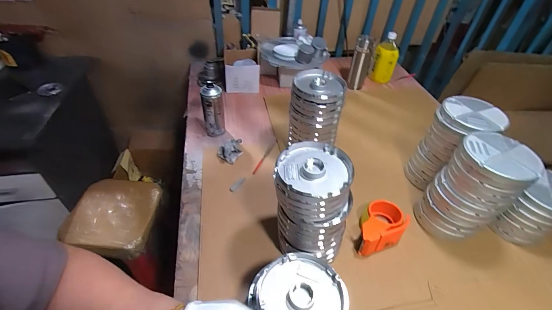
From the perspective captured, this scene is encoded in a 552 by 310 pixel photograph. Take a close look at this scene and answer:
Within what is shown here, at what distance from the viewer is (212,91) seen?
79.6 cm

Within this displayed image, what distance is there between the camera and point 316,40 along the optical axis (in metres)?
1.06

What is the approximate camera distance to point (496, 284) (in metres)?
0.59

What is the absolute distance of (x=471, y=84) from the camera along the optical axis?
4.742 feet

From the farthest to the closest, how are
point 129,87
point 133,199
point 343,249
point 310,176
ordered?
point 129,87 → point 133,199 → point 343,249 → point 310,176

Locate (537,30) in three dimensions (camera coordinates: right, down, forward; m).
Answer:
(1.292, -0.614, 1.397)

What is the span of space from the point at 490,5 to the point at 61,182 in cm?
190.6

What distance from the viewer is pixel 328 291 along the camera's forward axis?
460 mm

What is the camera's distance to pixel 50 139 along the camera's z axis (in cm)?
83.9

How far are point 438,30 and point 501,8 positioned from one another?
269 millimetres

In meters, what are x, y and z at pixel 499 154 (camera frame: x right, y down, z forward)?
(0.429, 0.000, 0.544)

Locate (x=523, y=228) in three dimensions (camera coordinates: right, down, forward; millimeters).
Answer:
(546, 161, 623)

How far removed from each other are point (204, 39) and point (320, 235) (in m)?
0.96

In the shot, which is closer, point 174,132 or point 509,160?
point 509,160

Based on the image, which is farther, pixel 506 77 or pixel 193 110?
pixel 506 77

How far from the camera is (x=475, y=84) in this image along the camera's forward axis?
144.9 cm

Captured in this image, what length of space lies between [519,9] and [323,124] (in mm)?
1352

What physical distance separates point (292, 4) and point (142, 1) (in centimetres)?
61.6

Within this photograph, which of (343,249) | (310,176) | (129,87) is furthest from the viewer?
(129,87)

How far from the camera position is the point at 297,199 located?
0.48 meters

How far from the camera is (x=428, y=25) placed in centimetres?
139.4

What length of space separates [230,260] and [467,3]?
1.55 metres
